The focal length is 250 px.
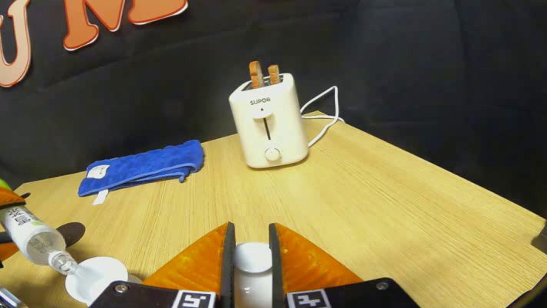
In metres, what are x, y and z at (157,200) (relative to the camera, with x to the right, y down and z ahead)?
(-0.218, 0.108, 0.430)

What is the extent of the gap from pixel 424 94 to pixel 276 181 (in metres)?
0.484

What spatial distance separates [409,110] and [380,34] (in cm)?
25.4

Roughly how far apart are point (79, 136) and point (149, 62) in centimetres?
35.2

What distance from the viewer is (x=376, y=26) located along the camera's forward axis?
559 millimetres

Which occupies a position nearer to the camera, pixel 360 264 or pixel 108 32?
pixel 360 264

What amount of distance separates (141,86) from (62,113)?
29.5cm

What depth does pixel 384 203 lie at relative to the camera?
0.293 meters

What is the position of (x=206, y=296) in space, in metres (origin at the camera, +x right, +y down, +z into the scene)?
(-0.022, 0.061, 0.076)

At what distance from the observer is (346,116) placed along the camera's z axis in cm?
74.3

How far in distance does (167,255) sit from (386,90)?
67.9 cm

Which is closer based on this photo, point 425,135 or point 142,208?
point 142,208

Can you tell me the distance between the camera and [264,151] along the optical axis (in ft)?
1.474

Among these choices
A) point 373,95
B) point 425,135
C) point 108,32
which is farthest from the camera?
point 373,95

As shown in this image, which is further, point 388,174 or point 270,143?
point 270,143

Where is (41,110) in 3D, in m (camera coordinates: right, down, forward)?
(-0.697, -0.116, 0.489)

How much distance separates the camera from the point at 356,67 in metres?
0.667

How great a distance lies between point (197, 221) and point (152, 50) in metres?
0.486

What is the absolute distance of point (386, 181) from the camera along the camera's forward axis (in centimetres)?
33.7

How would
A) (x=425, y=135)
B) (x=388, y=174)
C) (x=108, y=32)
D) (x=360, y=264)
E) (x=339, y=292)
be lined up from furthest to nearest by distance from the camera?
(x=425, y=135) > (x=108, y=32) > (x=388, y=174) > (x=360, y=264) > (x=339, y=292)

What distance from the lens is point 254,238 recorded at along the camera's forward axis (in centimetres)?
29.8

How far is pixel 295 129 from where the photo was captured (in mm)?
437

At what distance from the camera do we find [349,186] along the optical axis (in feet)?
1.166
